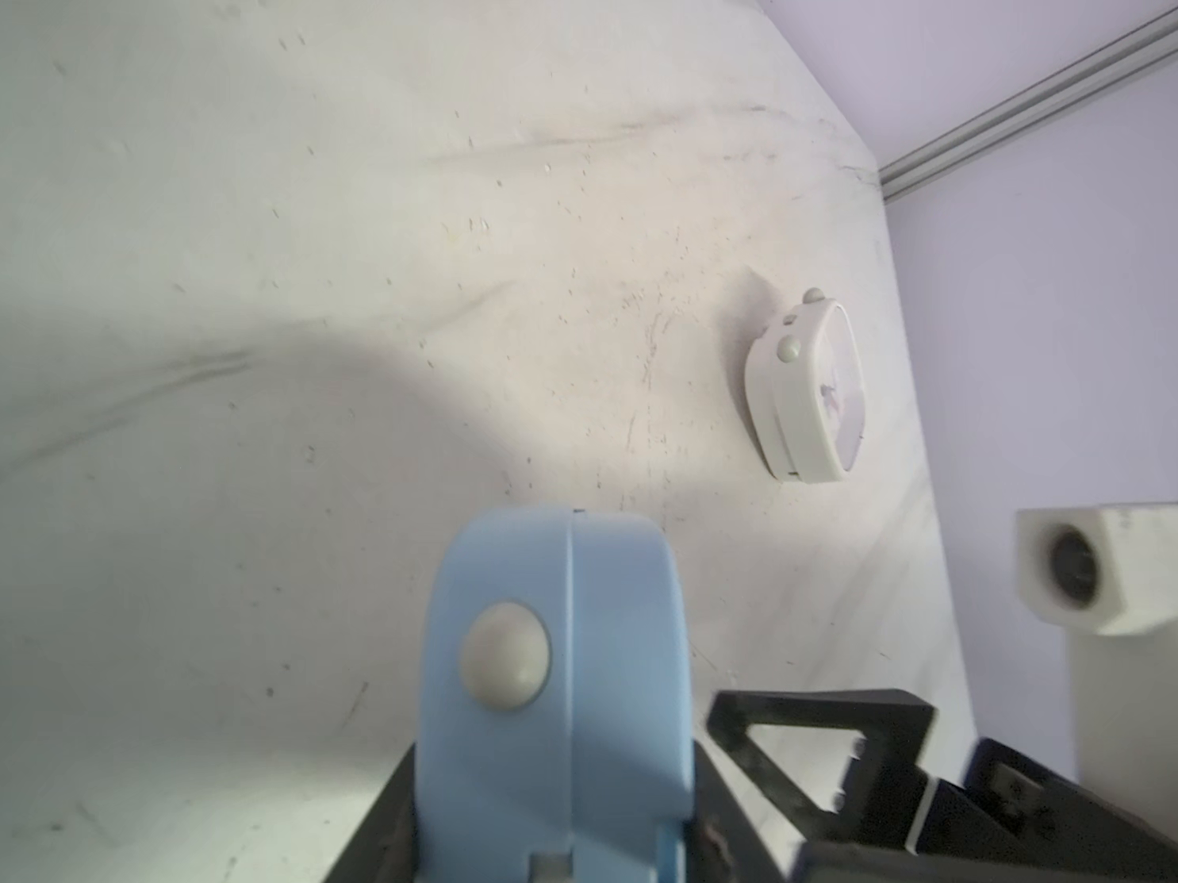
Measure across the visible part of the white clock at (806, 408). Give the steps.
Real span ≈ 9.6 cm
Edge pixels: (790, 309), (819, 482)
Span in the image = √((819 - 790)² + (482 - 309)²) = 175 px
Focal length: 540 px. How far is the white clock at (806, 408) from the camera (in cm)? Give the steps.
Distance from the camera = focal length × real span / span in the image = 540 × 9.6 / 175 = 29.6 cm
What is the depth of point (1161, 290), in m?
0.512
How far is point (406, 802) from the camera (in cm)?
7.5
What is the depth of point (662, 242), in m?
0.295
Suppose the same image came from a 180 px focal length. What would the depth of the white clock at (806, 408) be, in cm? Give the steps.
Distance from the camera = focal length × real span / span in the image = 180 × 9.6 / 175 = 9.9 cm
